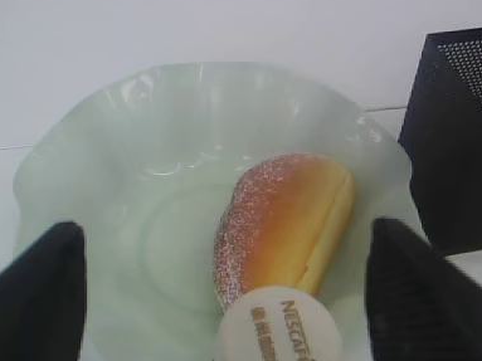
left or right from the gripper to the bottle cap: right
forward gap from the jaw tips along the gripper's pointing direction to the bottle cap: 2.1cm
Tool tip up/down in camera frame to the bottle cap: down
